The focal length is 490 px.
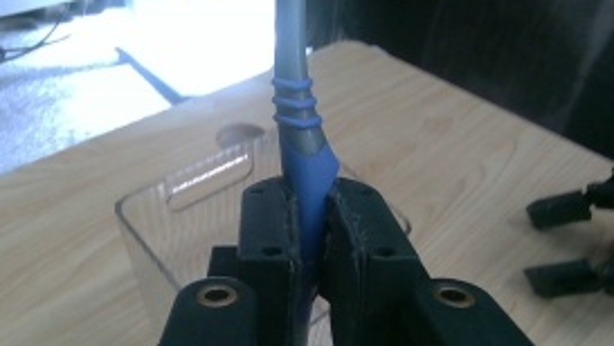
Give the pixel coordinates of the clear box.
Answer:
(172, 214)

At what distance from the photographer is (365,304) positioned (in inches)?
3.10

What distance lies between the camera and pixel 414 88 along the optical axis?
1.858 feet

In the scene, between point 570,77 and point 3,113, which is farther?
point 3,113

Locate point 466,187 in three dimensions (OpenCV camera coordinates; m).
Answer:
(0.136, 0.014, 0.437)

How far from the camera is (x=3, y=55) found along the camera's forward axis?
176.1cm

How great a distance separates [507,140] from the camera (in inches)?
19.70

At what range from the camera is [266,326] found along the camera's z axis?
78mm

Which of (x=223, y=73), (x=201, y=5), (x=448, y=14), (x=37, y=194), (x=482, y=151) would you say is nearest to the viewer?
(x=37, y=194)

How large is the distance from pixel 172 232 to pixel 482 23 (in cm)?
133.6

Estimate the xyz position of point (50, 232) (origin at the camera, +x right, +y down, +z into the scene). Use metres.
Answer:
(-0.189, 0.044, 0.342)

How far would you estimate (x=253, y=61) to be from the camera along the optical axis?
1.889 meters

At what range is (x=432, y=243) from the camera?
378mm

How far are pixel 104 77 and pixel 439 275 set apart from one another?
64.23 inches

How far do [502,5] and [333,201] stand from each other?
1.398 m

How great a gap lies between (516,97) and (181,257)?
4.333 feet

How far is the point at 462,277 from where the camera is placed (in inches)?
13.96

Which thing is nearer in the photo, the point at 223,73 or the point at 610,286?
the point at 610,286
